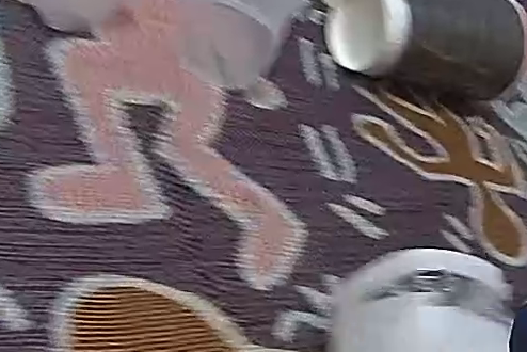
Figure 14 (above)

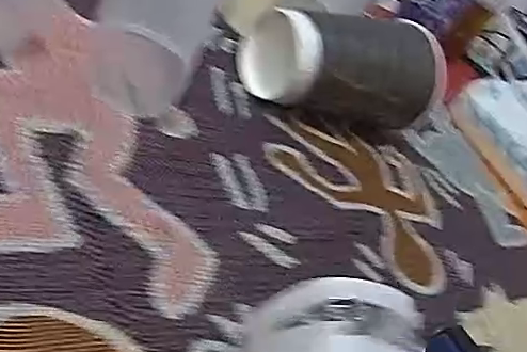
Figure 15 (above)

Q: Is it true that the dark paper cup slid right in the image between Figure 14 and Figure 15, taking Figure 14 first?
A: No
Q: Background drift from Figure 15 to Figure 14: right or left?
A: Right
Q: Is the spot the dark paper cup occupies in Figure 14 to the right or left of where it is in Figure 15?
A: Right
